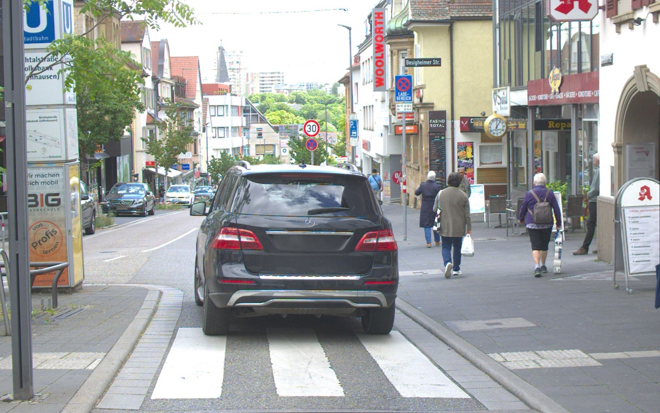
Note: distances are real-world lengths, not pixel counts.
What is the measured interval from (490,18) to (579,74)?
13727 mm

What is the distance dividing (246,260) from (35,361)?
82.5 inches

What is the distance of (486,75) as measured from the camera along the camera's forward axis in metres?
45.5

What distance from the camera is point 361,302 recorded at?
1094 centimetres

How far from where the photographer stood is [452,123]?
148 ft

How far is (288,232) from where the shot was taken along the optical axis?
35.8 feet

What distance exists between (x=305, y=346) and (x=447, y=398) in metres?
2.88

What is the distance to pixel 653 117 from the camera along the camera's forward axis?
17.7 metres

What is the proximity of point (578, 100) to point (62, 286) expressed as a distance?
16662 mm

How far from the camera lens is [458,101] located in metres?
45.6

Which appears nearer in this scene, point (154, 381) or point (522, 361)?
point (154, 381)

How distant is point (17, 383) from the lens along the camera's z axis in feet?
29.6

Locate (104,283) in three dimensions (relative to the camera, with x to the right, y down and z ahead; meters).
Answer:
(-3.38, 1.22, 17.82)

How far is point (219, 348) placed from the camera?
11.1 m

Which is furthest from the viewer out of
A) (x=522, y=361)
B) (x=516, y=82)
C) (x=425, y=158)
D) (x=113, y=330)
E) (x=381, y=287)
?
(x=425, y=158)

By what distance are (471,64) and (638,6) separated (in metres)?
27.6

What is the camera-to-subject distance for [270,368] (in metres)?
9.93

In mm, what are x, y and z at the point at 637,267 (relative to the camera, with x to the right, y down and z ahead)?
(3906, 822, 14856)

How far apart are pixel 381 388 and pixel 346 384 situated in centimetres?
30

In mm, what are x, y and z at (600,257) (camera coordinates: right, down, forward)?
(4765, 957, 20564)

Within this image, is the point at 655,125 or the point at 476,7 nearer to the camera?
the point at 655,125

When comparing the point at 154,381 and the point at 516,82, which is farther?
the point at 516,82

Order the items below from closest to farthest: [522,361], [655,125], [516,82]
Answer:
[522,361] < [655,125] < [516,82]
